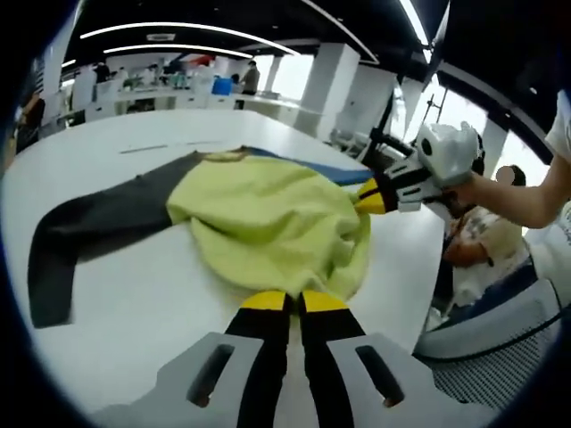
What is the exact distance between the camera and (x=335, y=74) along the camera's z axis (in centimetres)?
301.7

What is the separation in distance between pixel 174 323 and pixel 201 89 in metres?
2.48

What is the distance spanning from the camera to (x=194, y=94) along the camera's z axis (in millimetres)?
1722

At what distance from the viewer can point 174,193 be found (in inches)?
8.45

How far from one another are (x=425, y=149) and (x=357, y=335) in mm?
215

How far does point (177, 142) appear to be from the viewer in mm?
389

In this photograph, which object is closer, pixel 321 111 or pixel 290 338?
pixel 290 338

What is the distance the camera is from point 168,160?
1.002 ft

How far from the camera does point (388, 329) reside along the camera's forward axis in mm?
149

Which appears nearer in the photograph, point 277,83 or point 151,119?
point 151,119

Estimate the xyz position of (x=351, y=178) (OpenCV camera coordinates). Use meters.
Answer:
(0.148, -0.082, 0.458)

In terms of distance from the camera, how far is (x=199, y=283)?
0.14 meters

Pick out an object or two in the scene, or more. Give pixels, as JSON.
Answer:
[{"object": "dark grey sleeve", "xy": [98, 223]}, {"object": "white table", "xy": [134, 303]}]

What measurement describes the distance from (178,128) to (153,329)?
0.58 m

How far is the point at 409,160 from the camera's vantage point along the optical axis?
0.23m

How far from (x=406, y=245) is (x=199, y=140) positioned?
53.0cm

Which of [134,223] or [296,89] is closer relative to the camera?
[134,223]

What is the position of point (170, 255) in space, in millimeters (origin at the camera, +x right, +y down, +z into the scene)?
(-122, 44, 157)
